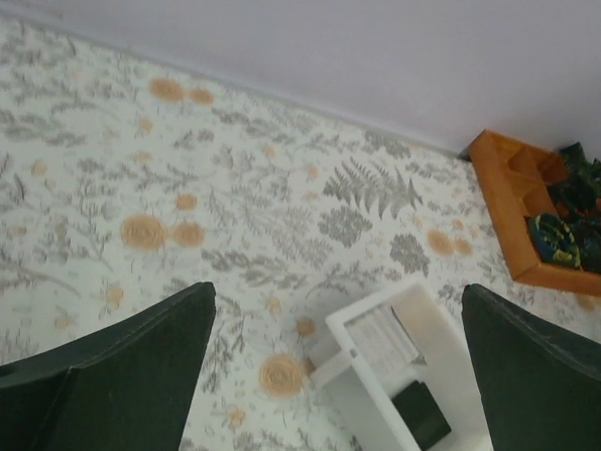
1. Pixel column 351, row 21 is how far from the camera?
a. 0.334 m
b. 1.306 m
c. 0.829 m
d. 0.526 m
d. 0.526 m
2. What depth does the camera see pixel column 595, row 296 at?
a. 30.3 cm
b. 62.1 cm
b. 62.1 cm
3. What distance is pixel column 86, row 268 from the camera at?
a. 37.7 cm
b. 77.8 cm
a. 37.7 cm
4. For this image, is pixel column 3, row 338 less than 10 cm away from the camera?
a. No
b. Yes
a. No
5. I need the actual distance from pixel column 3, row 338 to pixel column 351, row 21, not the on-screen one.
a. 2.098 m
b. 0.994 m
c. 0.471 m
c. 0.471 m
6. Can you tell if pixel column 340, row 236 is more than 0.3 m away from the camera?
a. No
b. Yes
b. Yes
